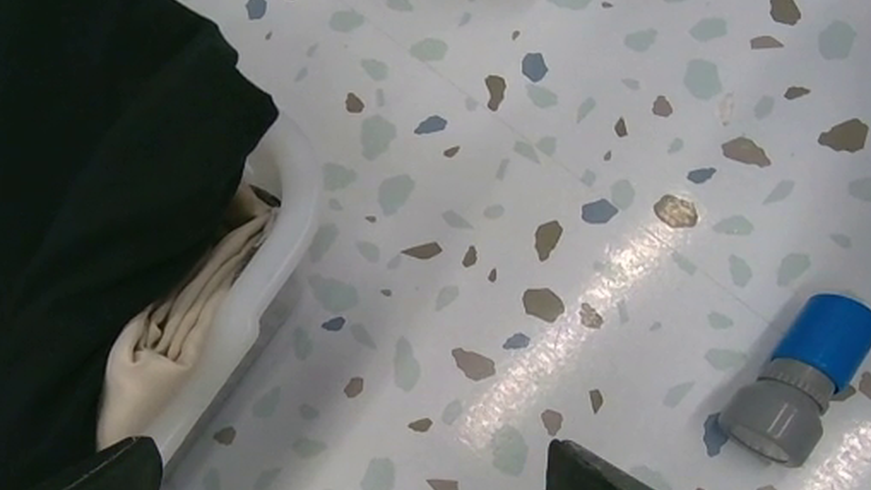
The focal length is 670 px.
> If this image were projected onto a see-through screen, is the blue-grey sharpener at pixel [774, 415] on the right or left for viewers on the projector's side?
Right.
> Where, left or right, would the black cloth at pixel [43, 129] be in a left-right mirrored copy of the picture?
Right.
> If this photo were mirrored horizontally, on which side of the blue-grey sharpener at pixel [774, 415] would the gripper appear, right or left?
Right.
